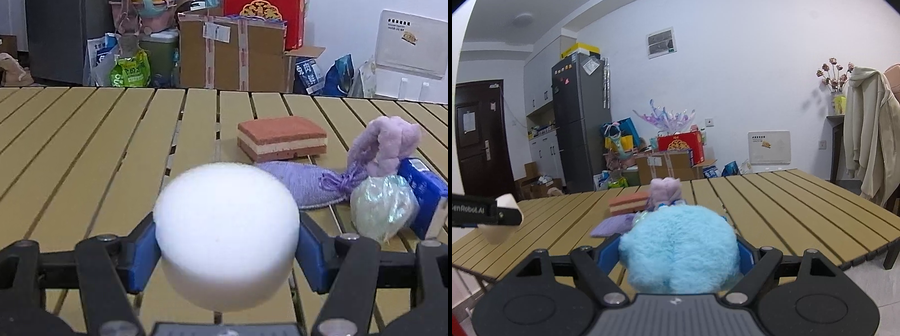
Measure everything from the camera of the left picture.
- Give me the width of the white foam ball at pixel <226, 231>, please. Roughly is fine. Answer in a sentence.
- The white foam ball at pixel <226, 231> has a width of 5 cm.
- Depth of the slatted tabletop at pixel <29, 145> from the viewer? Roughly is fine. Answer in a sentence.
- The slatted tabletop at pixel <29, 145> appears at a camera distance of 48 cm.
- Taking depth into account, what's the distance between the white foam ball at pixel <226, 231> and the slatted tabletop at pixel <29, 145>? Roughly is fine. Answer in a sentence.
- The distance of the white foam ball at pixel <226, 231> from the slatted tabletop at pixel <29, 145> is about 46 cm.
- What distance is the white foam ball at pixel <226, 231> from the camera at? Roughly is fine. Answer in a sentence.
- Seen from the camera, the white foam ball at pixel <226, 231> lies at a depth of 12 cm.
